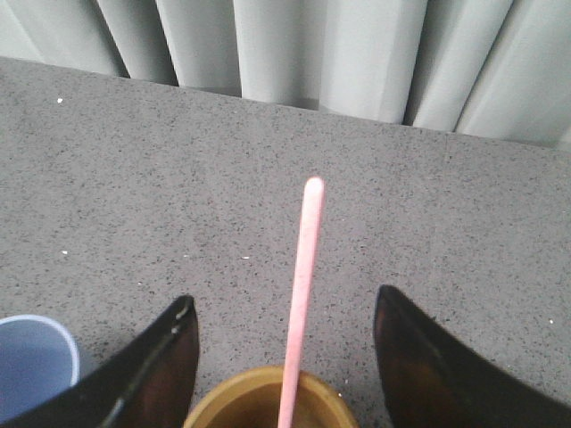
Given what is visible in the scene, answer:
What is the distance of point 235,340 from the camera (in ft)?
1.105

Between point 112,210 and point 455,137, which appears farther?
point 455,137

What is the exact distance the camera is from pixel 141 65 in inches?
20.97

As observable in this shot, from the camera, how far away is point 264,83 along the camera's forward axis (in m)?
0.488

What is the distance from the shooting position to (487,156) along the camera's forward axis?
437mm

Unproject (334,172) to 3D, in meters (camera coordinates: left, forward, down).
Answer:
(-0.051, 0.434, -0.031)

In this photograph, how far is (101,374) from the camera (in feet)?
0.252

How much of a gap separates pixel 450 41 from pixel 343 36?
97 mm

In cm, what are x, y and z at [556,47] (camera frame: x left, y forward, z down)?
(-22.7, 36.7, -12.9)

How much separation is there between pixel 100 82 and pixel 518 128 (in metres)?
0.472

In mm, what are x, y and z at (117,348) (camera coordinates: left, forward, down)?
(126, 338, 110)

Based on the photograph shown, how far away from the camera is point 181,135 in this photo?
47.5cm

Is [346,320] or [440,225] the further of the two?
[440,225]

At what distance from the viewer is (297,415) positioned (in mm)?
218

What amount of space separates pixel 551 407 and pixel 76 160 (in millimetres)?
475

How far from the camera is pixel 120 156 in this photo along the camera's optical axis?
1.511 feet

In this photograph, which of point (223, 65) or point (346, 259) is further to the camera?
point (223, 65)

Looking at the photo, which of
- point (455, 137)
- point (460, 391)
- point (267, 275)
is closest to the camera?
point (460, 391)

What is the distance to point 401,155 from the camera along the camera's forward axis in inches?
17.45

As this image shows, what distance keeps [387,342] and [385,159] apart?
14.06 inches

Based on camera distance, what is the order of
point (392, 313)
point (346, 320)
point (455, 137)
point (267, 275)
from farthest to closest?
point (455, 137) > point (267, 275) > point (346, 320) > point (392, 313)

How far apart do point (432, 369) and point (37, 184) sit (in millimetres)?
458

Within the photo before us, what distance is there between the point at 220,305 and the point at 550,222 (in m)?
0.294
